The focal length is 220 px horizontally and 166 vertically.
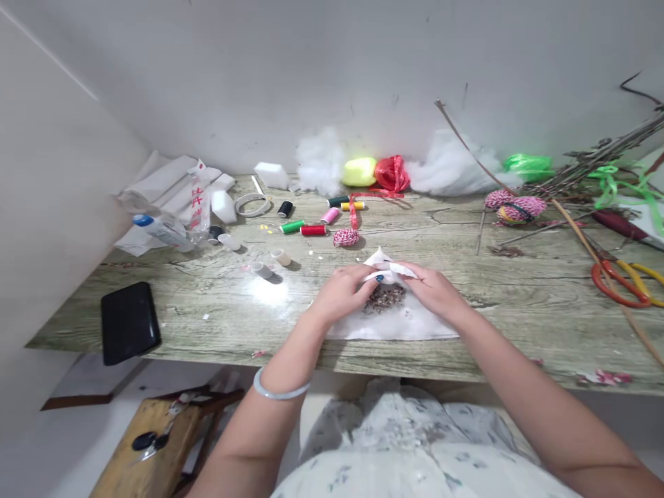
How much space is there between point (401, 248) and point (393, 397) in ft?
1.103

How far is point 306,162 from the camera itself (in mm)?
519

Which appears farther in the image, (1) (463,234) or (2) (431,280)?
(1) (463,234)

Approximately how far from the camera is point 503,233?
0.435 meters

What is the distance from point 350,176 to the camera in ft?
1.689

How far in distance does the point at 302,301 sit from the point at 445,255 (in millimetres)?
290

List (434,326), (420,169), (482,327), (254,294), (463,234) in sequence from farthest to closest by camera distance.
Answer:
(420,169), (463,234), (254,294), (434,326), (482,327)

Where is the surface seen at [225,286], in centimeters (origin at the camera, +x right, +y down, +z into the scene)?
(-19.8, 9.4, 41.1)

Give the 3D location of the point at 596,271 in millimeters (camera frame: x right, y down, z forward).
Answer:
(452, 51, 360)

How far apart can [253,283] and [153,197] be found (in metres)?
0.364

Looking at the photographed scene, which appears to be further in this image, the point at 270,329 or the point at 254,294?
the point at 254,294

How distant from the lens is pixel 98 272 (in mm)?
459

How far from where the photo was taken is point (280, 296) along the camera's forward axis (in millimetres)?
391

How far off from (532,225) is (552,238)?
48mm

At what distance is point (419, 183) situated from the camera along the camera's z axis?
19.63 inches

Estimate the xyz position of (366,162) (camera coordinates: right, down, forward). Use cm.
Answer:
(8.2, -27.5, 51.6)

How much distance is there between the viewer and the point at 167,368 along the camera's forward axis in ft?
3.285

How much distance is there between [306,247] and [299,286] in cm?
11.0

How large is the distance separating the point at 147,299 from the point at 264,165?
437 mm

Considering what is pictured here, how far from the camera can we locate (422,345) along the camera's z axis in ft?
1.048

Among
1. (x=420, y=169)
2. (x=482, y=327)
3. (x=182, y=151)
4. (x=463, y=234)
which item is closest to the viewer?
(x=482, y=327)

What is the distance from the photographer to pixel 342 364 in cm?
31.3

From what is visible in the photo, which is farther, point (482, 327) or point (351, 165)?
point (351, 165)
